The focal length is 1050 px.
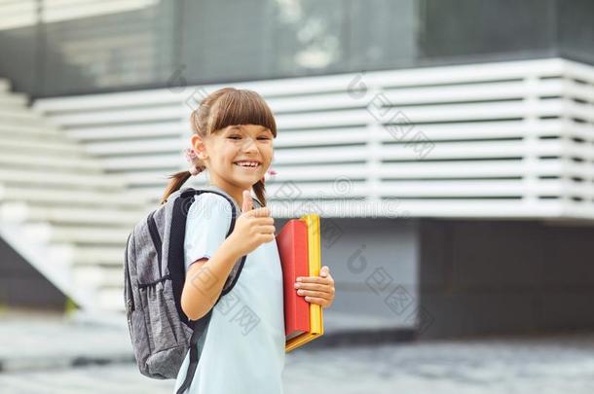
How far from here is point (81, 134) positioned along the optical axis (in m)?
13.0

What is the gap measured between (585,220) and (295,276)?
8.78 m

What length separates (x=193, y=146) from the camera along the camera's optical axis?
2398 millimetres

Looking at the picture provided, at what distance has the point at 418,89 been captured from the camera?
33.5ft

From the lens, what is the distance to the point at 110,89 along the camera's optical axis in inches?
501

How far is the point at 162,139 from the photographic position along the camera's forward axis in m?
12.3

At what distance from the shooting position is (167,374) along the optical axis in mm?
2324

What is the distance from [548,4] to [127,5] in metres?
5.15

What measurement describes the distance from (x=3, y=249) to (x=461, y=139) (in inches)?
255

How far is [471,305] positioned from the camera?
37.2ft

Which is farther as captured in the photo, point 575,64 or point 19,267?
point 19,267

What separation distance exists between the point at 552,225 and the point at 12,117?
6730 mm

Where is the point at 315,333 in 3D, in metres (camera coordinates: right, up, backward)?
(0.04, -0.29, -2.26)

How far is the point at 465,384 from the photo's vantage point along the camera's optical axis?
24.6 ft

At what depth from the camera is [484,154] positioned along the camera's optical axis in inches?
389

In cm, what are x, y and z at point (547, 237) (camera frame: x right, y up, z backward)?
(297, -48, -1241)

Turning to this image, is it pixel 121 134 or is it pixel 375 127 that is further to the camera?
pixel 121 134

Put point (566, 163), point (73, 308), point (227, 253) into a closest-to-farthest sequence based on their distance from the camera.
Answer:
1. point (227, 253)
2. point (566, 163)
3. point (73, 308)

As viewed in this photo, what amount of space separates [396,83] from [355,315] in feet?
8.13

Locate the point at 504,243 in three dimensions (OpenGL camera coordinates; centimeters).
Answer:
(232, -52, -1169)

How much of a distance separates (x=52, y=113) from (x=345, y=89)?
4508mm

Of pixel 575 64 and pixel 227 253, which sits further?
pixel 575 64

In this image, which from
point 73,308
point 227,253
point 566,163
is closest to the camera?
point 227,253
